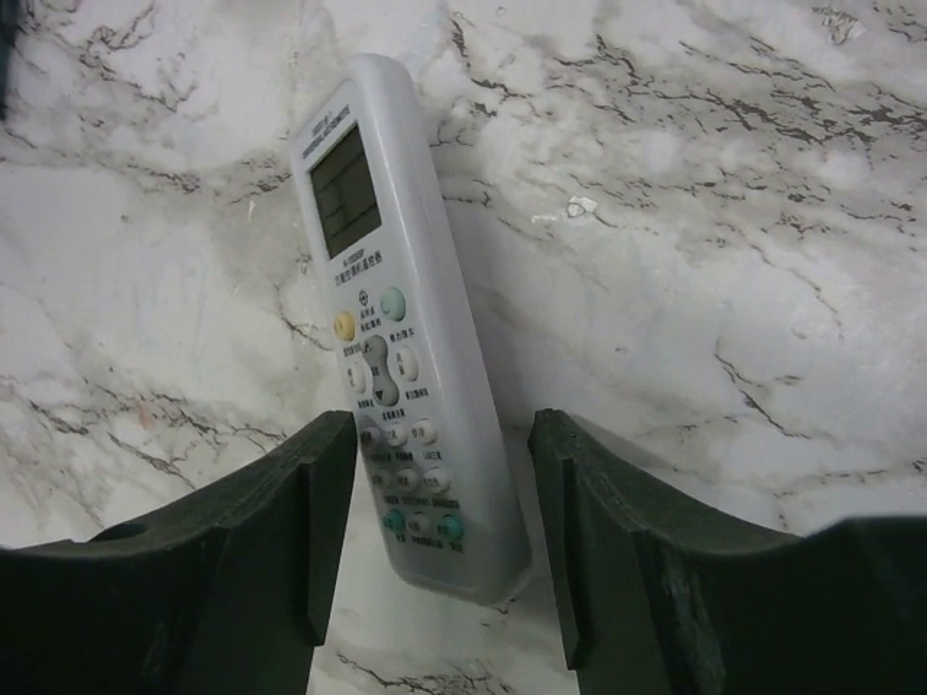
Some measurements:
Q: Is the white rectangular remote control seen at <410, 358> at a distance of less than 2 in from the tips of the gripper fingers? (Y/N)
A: Y
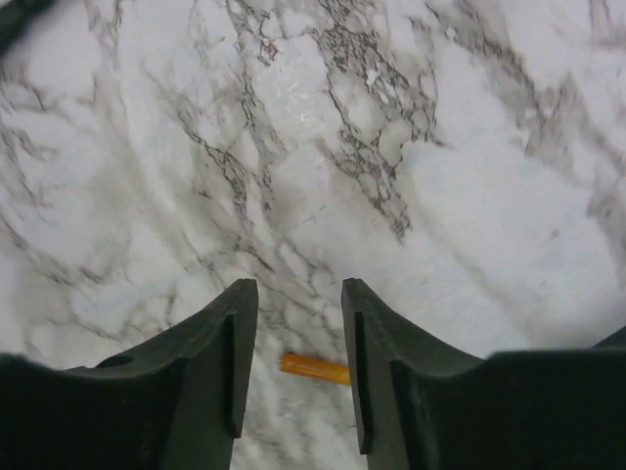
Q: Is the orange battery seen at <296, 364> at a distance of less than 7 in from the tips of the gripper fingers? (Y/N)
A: Y
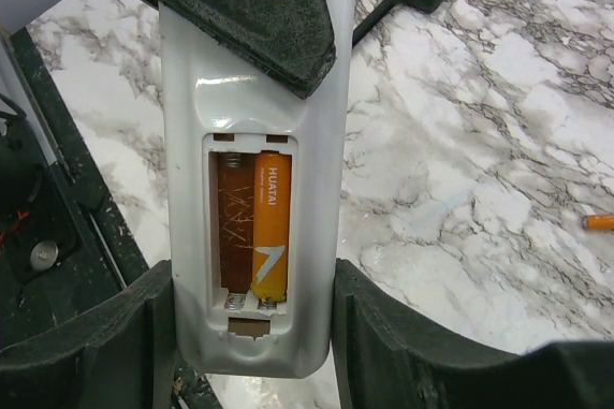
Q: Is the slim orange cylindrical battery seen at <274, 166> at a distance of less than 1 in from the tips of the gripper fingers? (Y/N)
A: N
